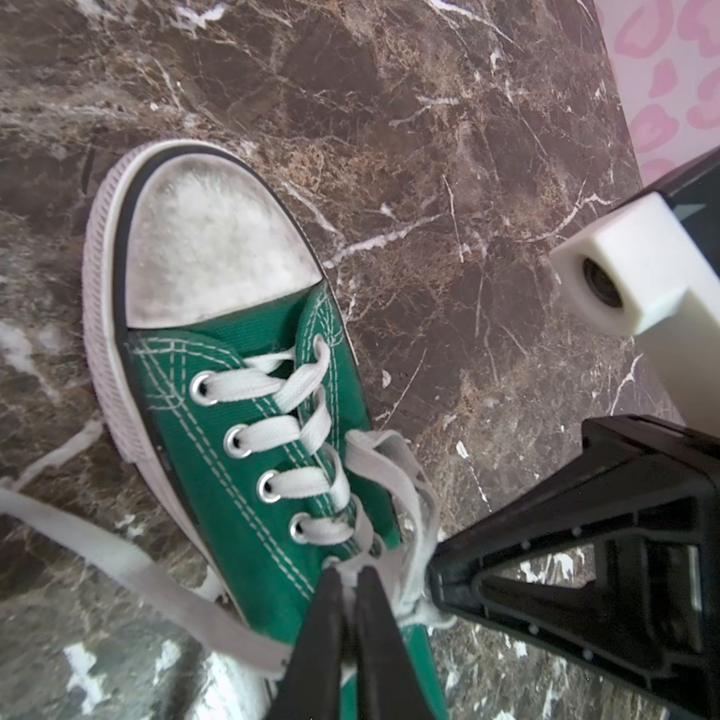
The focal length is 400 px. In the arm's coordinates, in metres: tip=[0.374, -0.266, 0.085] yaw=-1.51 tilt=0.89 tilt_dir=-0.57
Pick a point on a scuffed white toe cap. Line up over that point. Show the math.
Scuffed white toe cap: pixel (219, 256)
Spot straight below the gripper: (269, 560)
Gap right in the picture ≈ -0.023 m
Gap up in the picture ≈ 0.085 m
Picture right, in the arm's axes = (cos(yaw), sin(yaw)) = (cos(-1.51), sin(-1.51)) = (0.061, -0.998)
Picture up, in the arm's axes = (-sin(yaw), cos(yaw)) = (0.998, 0.061)
Move = gap right × picture right + gap up × picture up = -0.023 × (0.061, -0.998) + 0.085 × (0.998, 0.061) = (0.083, 0.028) m
New position = tip + move = (0.374, -0.266) + (0.083, 0.028) = (0.457, -0.238) m
Length of the move = √(0.083² + 0.028²) = 0.088 m
Lined up before moving (within 0.02 m)? 0.088 ≥ 0.02, so no
